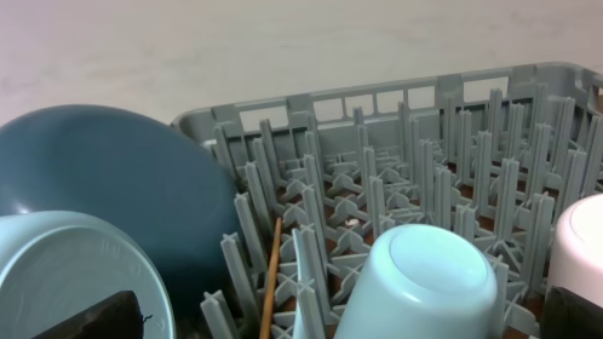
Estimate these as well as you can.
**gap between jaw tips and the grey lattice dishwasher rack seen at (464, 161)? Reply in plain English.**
384 mm away.

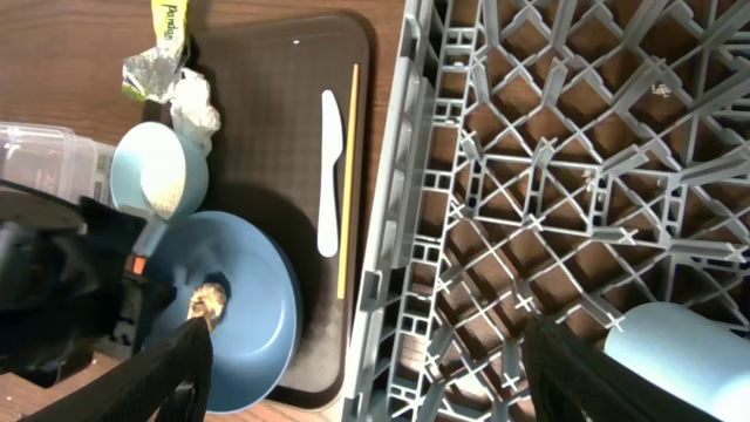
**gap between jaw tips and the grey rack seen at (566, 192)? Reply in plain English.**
272 mm away.

